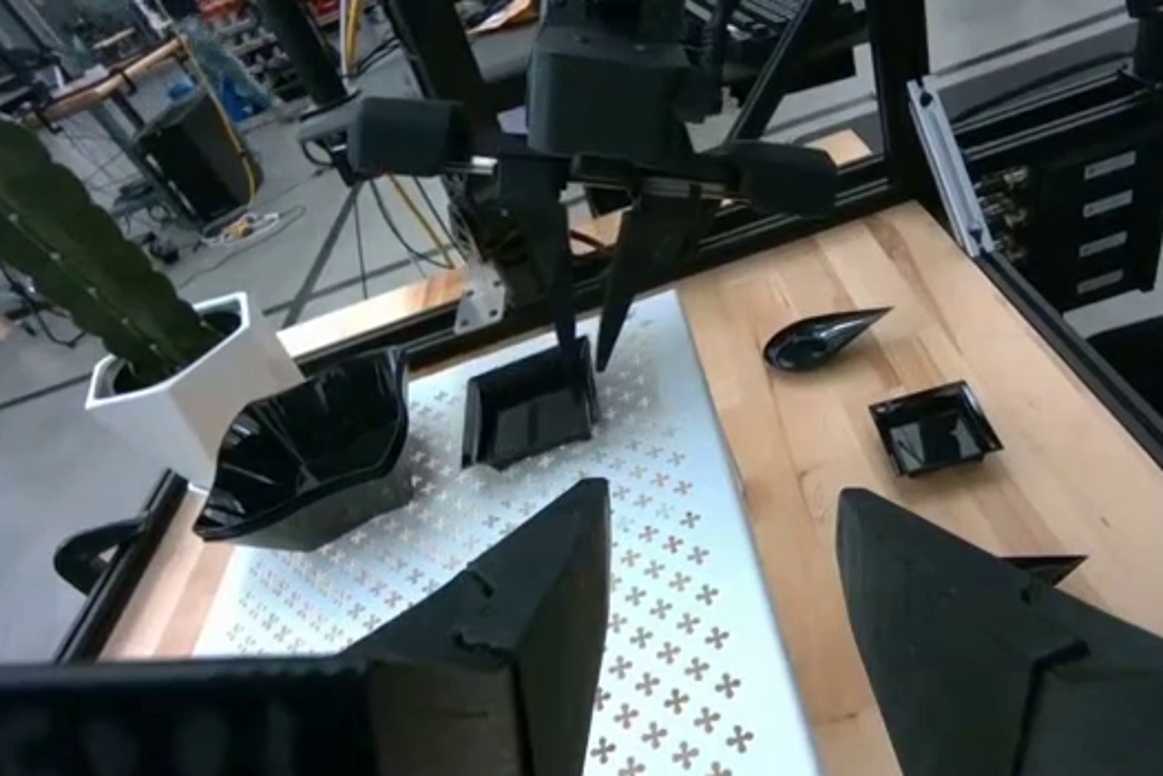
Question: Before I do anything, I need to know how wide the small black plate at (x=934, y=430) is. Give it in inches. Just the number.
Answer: 2.3

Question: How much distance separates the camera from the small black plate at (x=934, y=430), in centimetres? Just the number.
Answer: 42.9

